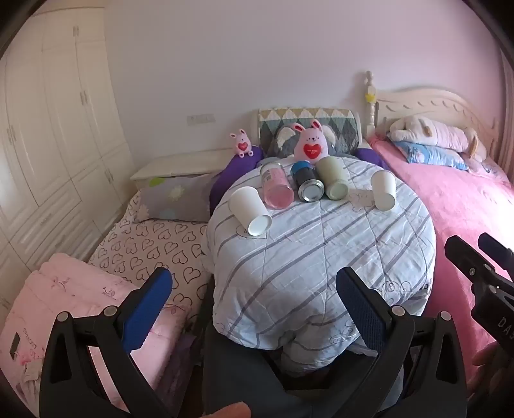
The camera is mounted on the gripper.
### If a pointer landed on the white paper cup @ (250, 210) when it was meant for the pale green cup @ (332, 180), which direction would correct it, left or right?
Right

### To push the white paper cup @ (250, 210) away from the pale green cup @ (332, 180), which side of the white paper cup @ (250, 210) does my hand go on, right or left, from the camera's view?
Right

